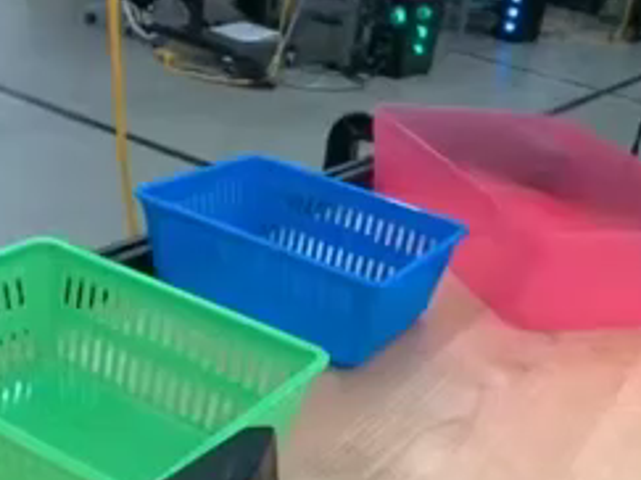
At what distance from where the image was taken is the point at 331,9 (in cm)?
501.4

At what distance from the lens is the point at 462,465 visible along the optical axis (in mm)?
365

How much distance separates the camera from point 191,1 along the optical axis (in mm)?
4631

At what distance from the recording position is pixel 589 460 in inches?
14.92

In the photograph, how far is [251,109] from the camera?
154.98 inches

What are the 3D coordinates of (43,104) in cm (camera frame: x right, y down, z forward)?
(-108.9, -53.1, 354.1)

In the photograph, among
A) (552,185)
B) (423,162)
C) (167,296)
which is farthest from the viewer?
(552,185)

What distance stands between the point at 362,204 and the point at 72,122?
3.072 metres

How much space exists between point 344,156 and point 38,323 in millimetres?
415

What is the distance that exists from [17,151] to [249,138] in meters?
0.903

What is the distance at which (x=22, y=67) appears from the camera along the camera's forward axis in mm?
3928

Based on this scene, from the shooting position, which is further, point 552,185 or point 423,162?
point 552,185

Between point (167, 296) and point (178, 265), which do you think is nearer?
point (167, 296)

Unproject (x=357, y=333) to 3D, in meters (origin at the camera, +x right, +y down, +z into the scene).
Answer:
(0.019, 0.046, 0.412)

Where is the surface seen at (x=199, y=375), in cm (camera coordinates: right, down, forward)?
(-4.9, 5.6, 35.1)

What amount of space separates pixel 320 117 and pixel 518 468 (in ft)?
11.999

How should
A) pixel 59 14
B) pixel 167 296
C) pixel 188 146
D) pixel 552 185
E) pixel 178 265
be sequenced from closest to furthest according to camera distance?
1. pixel 167 296
2. pixel 178 265
3. pixel 552 185
4. pixel 188 146
5. pixel 59 14

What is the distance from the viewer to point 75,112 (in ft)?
11.378

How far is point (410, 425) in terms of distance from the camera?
1.278ft

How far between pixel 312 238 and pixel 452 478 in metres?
0.207

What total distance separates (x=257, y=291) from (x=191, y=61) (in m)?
4.183

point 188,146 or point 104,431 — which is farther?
point 188,146

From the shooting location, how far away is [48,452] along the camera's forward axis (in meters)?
0.252
